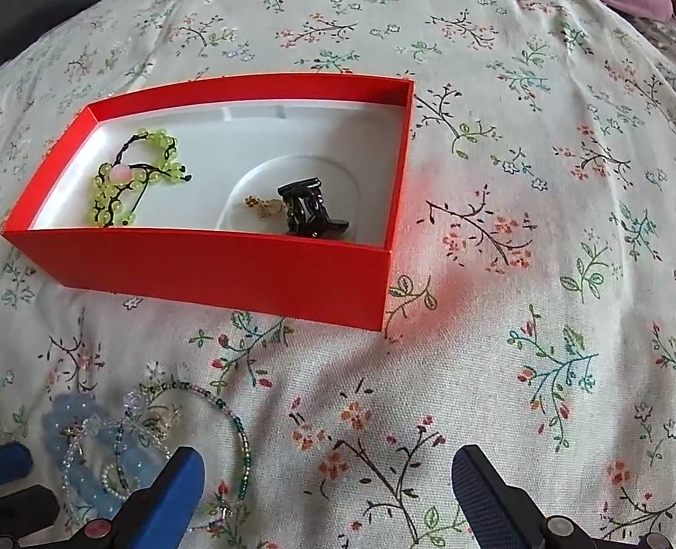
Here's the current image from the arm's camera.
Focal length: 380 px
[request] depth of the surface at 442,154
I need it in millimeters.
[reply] 192 mm
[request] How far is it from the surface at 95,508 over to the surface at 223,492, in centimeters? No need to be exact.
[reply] 7 cm
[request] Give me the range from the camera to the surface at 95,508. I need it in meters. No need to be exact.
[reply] 0.12 m
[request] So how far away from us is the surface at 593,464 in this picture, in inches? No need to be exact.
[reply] 4 in
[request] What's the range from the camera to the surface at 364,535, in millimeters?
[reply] 108 mm
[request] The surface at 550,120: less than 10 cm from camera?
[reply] no
